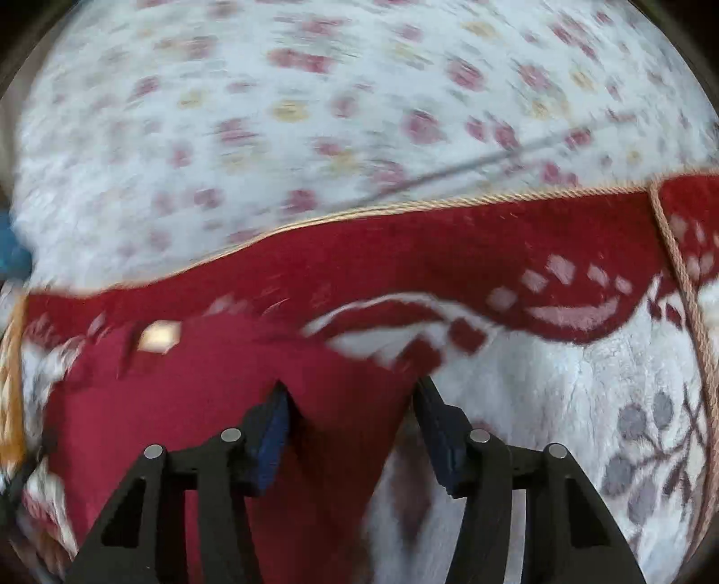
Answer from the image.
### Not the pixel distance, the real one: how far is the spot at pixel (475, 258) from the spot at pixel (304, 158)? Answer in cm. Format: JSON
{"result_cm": 15.5}

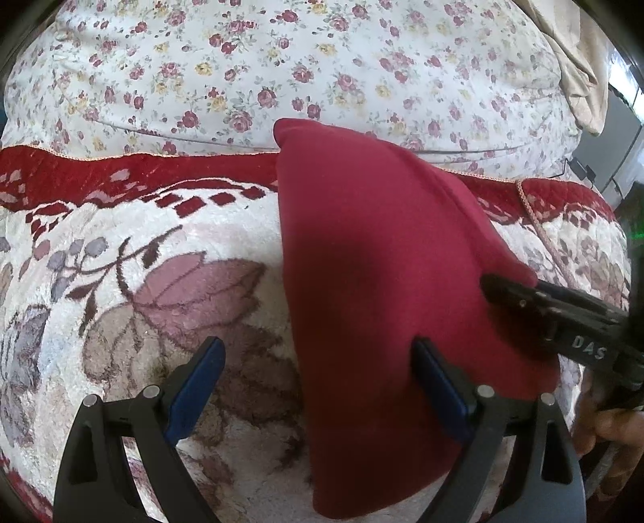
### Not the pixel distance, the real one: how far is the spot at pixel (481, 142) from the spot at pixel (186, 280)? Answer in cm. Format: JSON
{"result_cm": 50.1}

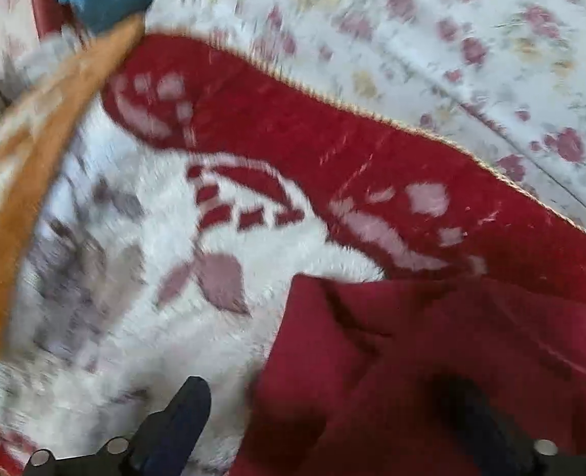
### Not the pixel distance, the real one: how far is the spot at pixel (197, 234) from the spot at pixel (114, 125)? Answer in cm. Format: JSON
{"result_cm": 13.4}

